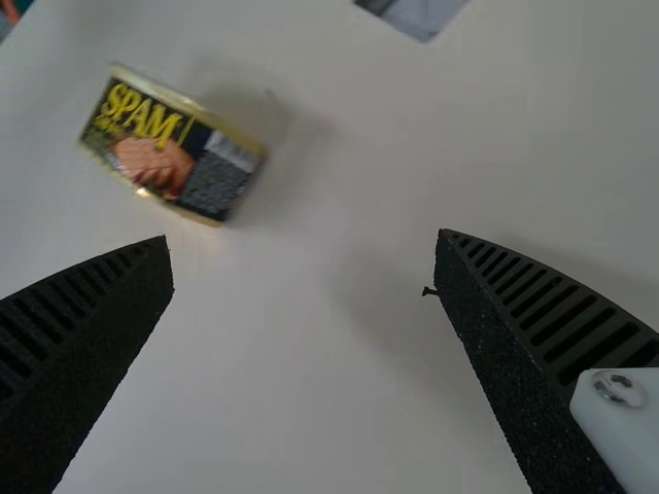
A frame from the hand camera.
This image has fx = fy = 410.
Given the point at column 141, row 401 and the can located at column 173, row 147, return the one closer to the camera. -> The can located at column 173, row 147.
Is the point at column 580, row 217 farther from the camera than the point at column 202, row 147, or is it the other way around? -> The point at column 202, row 147.
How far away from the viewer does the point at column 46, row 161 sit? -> ~33.5 centimetres.
